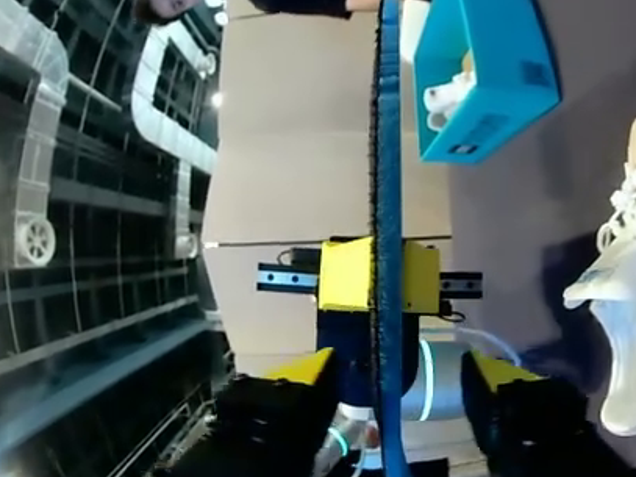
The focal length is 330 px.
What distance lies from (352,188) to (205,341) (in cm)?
529.0

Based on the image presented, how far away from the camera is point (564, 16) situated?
0.290 metres

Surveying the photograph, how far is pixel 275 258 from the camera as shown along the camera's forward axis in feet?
5.847

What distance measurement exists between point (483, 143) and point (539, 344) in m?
0.398

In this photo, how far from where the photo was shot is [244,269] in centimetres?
181.8

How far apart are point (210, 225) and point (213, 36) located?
15.272ft

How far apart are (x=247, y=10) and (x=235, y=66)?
1.275 feet

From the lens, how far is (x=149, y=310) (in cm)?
484.5

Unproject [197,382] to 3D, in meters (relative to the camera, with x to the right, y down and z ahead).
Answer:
(-2.426, 2.655, 5.573)

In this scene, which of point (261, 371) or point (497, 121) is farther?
point (261, 371)

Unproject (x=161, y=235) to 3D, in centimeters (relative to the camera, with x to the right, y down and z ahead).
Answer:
(-268.2, -3.8, 514.8)

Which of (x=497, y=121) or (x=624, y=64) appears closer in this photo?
(x=624, y=64)

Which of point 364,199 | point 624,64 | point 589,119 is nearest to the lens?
point 624,64

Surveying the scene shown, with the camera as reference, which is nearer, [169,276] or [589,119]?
[589,119]

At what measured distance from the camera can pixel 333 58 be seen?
5.795ft

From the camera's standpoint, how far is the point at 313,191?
70.69 inches

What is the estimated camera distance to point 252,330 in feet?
6.501

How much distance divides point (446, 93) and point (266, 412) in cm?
59.7

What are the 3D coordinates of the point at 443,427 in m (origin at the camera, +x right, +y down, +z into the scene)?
(0.798, 1.351, 1.923)

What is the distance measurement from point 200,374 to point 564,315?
648.8 centimetres

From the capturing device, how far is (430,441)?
1.921 meters

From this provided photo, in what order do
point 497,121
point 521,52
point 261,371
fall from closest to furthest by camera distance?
point 521,52 < point 497,121 < point 261,371

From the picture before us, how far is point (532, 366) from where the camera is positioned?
1.511 feet
